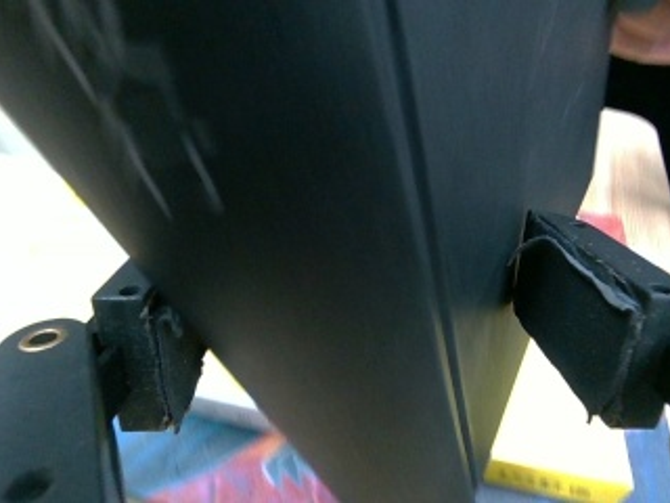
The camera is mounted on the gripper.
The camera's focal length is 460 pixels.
Is it the point at (243, 424) or the point at (139, 353) that's closer to the camera?
The point at (139, 353), by the look of it.
In this image, which is closer: the point at (545, 260) or the point at (641, 210)?
That's the point at (545, 260).
Is the point at (629, 204) more distant from the camera than 600 millimetres? Answer yes or no.
No
What is the direct line distance between the point at (139, 353) and the point at (589, 462) (millimetres)?
About 127 millimetres.
Would the point at (589, 462) be farther from the viewpoint than the point at (139, 351)? Answer yes or no.
Yes
how far away is the point at (139, 351) from the point at (545, 260)
(in millimetres)
The distance is about 73 millimetres.
